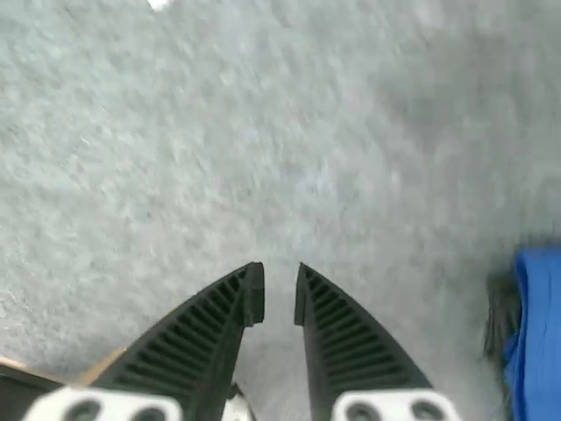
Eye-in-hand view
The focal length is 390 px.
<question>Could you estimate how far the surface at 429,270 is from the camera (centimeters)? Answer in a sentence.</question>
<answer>The surface at 429,270 has a depth from the camera of 24.2 cm.</answer>
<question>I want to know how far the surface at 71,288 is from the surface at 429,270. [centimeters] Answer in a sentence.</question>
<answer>The surface at 429,270 lies at a distance from the surface at 71,288 of about 22.2 cm.</answer>
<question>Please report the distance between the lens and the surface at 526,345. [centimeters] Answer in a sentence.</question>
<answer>The camera's distance to the surface at 526,345 comes out to 21.8 cm.</answer>
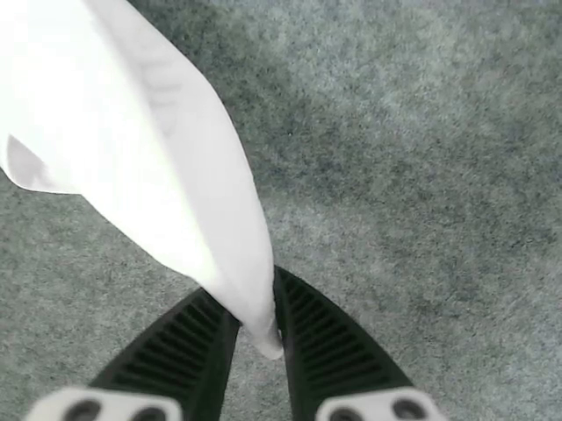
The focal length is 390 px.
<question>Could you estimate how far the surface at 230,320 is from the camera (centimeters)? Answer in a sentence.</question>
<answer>The surface at 230,320 has a depth from the camera of 11.1 cm.</answer>
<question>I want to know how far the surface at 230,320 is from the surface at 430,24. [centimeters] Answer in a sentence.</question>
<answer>The surface at 430,24 lies at a distance from the surface at 230,320 of about 14.1 cm.</answer>
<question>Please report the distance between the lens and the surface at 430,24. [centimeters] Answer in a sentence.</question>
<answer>The camera's distance to the surface at 430,24 comes out to 16.3 cm.</answer>
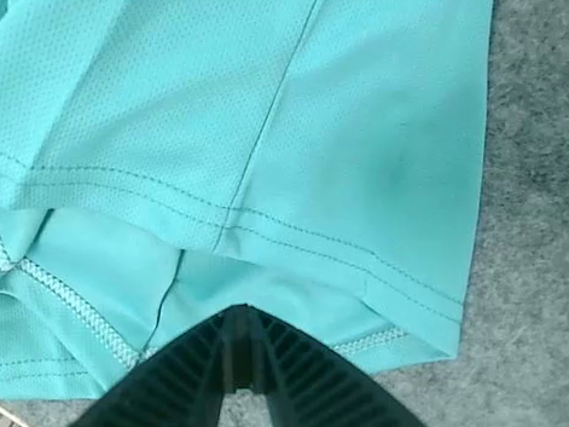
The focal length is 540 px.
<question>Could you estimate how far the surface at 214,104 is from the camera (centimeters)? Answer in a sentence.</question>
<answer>The surface at 214,104 has a depth from the camera of 15.5 cm.</answer>
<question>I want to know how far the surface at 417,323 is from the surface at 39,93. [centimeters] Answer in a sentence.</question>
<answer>The surface at 39,93 lies at a distance from the surface at 417,323 of about 13.9 cm.</answer>
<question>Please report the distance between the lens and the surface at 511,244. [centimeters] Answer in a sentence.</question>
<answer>The camera's distance to the surface at 511,244 comes out to 19.4 cm.</answer>
